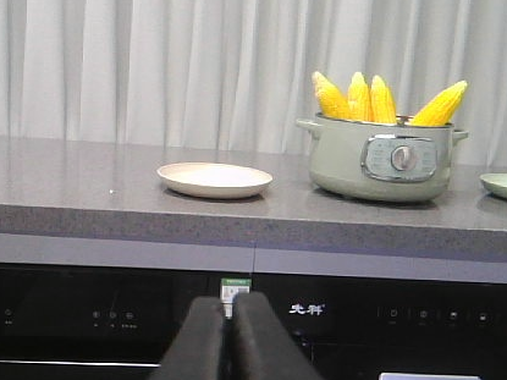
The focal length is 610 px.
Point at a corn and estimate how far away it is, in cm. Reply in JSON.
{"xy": [436, 114], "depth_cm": 102.1}
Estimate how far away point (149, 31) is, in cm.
144.4
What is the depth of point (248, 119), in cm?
143.7
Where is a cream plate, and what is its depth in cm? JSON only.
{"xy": [219, 187], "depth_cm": 91.7}
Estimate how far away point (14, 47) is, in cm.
139.9
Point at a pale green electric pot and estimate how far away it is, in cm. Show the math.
Pixel: (359, 159)
Edge pixels: (310, 154), (450, 165)
Size in the image = √((450 − 310)² + (165 − 154)²) = 140 px
Real size ≈ 22.5 cm
Depth = focal length × real size ÷ size in the image = 610 × 22.5 ÷ 140 = 98.0 cm
